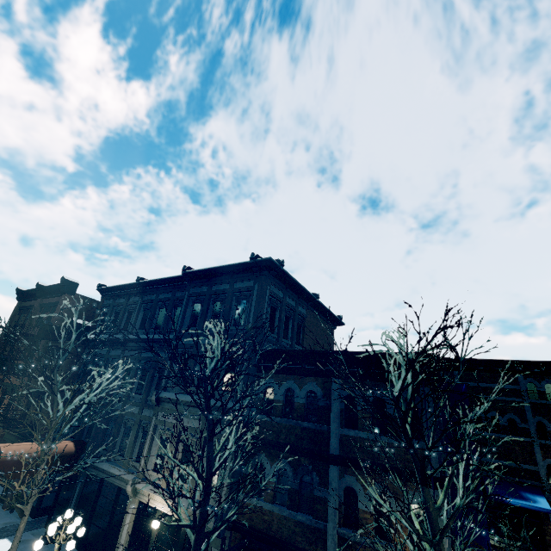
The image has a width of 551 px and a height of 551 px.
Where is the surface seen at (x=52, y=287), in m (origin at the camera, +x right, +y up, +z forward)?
(-20.89, -1.17, 25.77)

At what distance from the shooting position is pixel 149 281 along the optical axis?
18.6 metres

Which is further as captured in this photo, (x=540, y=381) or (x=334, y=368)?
(x=540, y=381)

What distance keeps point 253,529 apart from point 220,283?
34.6ft

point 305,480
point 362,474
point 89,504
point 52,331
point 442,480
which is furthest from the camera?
point 52,331

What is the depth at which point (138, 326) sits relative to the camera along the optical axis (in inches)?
723

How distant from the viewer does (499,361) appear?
2114 centimetres

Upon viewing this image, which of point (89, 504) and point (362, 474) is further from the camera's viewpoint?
point (89, 504)

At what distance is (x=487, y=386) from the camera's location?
21031mm

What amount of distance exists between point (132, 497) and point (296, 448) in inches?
334

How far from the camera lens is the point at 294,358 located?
38.9 feet

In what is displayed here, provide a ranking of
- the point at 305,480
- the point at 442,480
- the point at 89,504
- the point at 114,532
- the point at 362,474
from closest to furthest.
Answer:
the point at 442,480
the point at 362,474
the point at 305,480
the point at 114,532
the point at 89,504

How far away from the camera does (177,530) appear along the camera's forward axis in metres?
11.1

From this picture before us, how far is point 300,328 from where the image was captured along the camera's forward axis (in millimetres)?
17375

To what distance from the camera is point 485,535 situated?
7195 millimetres

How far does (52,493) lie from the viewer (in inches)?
653

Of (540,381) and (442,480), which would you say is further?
(540,381)

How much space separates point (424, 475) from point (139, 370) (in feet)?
47.3

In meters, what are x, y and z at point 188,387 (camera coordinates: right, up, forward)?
(-2.32, -3.01, 7.39)

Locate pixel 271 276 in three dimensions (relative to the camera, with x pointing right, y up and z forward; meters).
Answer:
(-0.20, -0.07, 14.41)

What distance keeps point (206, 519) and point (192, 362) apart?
25.6 ft

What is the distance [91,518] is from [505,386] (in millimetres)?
27457

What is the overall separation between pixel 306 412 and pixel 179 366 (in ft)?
19.2
